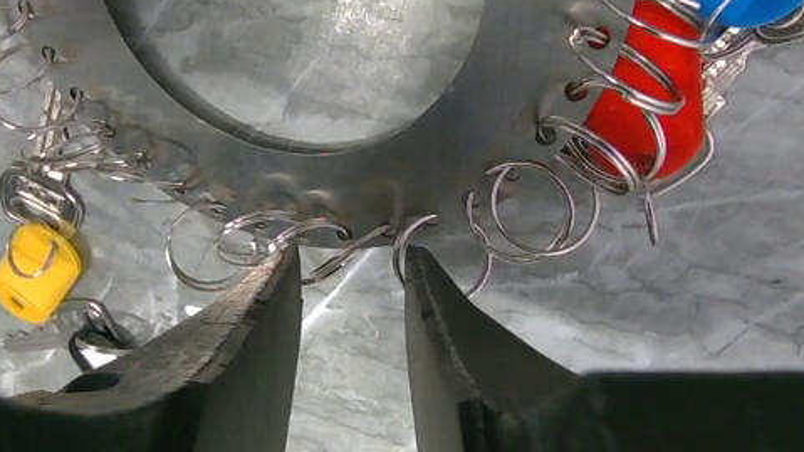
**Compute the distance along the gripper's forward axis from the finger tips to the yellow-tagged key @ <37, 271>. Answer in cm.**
2.1cm.

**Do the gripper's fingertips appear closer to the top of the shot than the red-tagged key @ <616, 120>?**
No.

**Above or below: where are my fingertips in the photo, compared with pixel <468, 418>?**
Above.

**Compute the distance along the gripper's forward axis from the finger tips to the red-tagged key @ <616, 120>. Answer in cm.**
1.1cm.

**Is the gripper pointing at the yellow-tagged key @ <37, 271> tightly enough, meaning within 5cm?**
No.

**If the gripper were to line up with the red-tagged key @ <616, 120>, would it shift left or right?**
Right.

